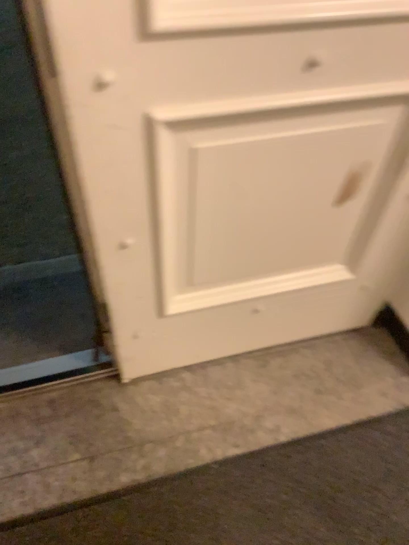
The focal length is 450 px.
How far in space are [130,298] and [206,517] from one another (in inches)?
23.6

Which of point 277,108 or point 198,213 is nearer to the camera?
point 277,108

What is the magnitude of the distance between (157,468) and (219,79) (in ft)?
3.32

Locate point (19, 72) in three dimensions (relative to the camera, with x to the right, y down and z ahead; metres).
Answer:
(-1.28, -1.35, 3.09)

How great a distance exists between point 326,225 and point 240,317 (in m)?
0.38

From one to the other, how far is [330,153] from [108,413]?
0.95 metres

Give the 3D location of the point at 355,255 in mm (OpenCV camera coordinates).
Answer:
(429, -32, 1259)

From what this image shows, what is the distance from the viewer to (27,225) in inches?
81.0

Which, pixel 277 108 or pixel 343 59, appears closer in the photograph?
pixel 343 59

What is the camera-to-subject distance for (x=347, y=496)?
1201 millimetres

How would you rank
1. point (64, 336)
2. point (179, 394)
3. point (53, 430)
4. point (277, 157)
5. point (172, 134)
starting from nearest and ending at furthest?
1. point (172, 134)
2. point (277, 157)
3. point (53, 430)
4. point (179, 394)
5. point (64, 336)

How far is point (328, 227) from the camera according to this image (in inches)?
45.0

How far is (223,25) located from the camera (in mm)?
670

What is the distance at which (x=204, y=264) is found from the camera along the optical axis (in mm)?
1110

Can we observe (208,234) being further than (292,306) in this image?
No

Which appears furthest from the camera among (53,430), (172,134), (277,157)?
(53,430)

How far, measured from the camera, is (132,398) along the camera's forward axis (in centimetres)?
137

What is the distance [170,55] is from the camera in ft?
2.27

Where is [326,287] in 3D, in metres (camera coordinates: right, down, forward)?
(0.36, 0.06, 1.33)

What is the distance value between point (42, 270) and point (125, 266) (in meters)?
0.84

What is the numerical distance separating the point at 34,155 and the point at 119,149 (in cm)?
187

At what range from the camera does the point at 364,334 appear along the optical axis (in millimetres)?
1564

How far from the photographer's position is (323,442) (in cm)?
129
